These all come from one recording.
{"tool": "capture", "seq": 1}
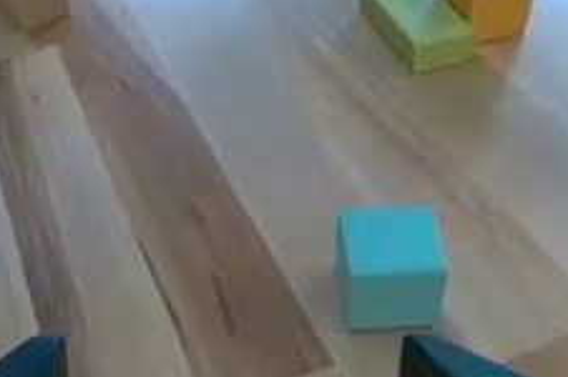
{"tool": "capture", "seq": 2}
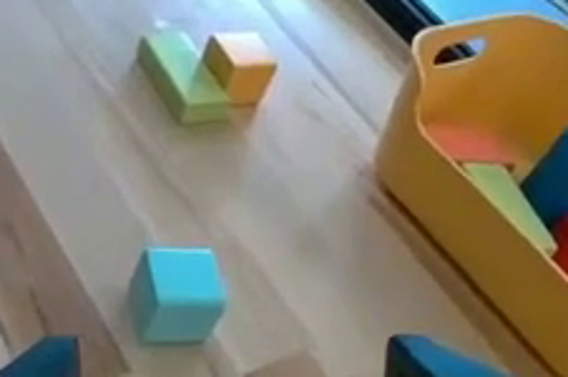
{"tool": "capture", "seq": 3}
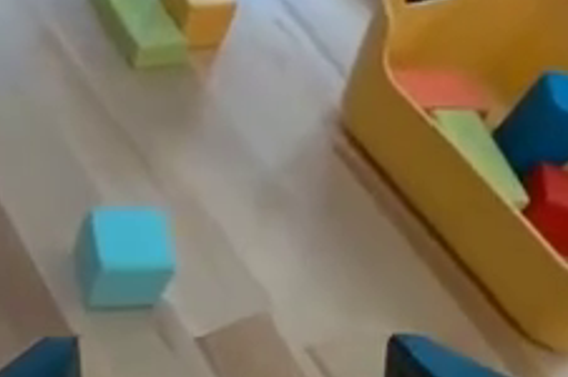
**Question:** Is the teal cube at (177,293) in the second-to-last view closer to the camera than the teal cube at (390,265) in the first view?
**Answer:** no

